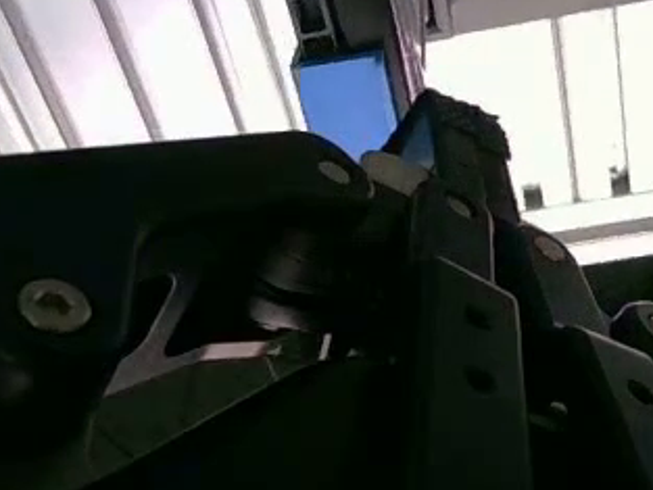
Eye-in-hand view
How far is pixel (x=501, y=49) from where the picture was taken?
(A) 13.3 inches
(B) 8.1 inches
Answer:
(A) 13.3 inches
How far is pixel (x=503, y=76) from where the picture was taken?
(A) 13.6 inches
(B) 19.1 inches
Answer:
(A) 13.6 inches
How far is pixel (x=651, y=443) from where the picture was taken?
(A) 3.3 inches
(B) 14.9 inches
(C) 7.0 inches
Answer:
(A) 3.3 inches
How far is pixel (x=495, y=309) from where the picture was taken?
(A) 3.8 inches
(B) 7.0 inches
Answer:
(A) 3.8 inches
